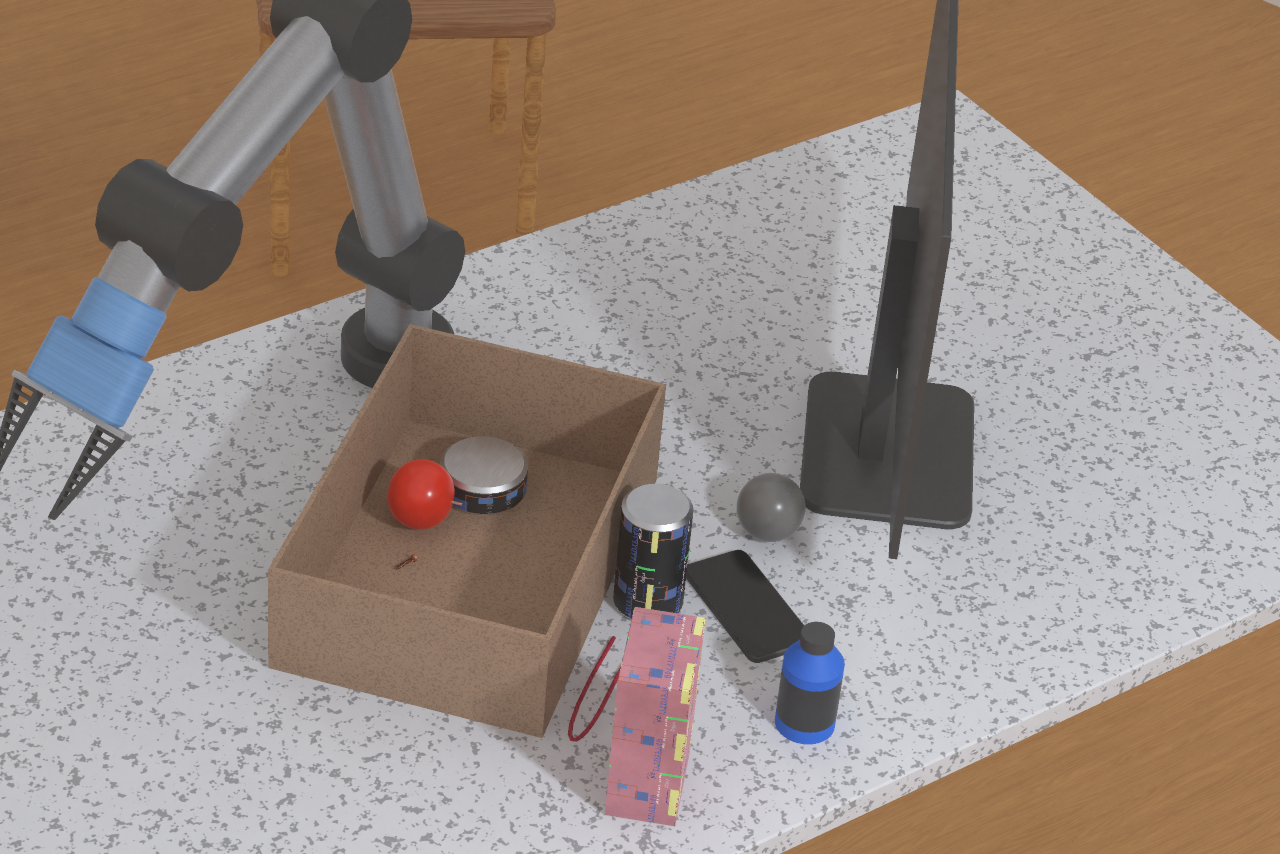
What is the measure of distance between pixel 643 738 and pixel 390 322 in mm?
644

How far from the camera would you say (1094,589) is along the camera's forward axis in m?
2.973

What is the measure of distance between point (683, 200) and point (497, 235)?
1.539 metres

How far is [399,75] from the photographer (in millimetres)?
5271

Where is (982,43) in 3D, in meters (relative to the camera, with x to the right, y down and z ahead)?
(0.606, -0.679, 5.487)

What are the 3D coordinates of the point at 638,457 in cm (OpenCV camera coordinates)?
(-0.1, 2.9, 291.7)

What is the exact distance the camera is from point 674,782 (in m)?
2.658

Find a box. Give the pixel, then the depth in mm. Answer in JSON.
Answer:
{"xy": [654, 716], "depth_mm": 2613}

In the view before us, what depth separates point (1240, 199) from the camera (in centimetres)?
516.8

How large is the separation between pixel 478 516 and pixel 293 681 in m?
0.284

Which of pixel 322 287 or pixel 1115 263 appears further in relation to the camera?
pixel 322 287

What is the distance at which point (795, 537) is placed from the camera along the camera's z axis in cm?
299.9

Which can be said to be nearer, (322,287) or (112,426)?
(112,426)

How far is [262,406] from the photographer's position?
3.093 metres

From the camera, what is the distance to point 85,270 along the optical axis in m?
4.785

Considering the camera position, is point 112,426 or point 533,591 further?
point 533,591

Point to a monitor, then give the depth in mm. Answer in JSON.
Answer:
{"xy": [904, 343], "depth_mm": 2966}

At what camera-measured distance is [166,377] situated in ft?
10.228

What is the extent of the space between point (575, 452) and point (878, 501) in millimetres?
301
